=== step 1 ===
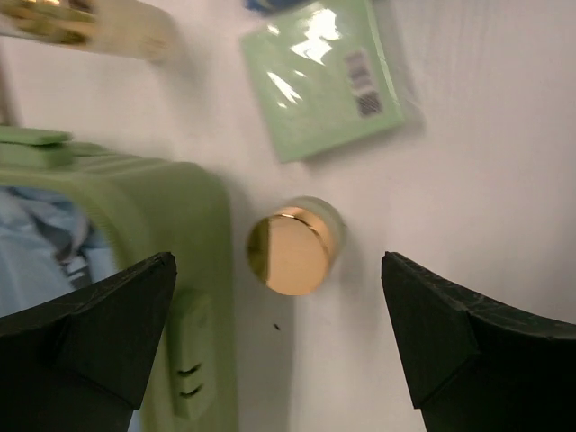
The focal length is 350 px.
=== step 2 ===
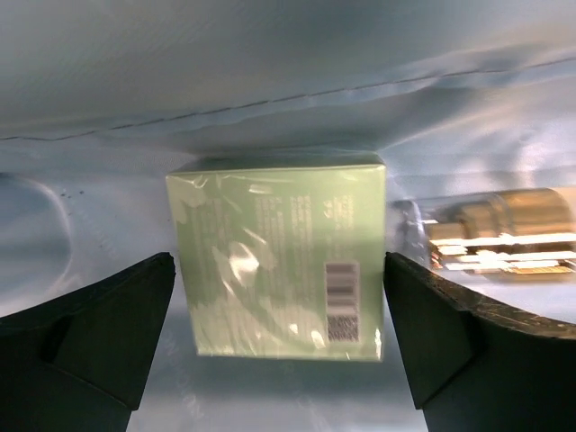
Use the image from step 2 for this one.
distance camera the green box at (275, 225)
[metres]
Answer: 0.131 meters
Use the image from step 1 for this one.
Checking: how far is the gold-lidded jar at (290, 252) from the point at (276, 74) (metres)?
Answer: 0.105 meters
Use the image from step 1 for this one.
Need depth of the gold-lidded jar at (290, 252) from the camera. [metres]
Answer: 0.216 meters
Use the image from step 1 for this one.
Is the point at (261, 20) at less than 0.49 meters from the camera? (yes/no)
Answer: Yes
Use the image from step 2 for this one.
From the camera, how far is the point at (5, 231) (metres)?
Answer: 0.166 meters
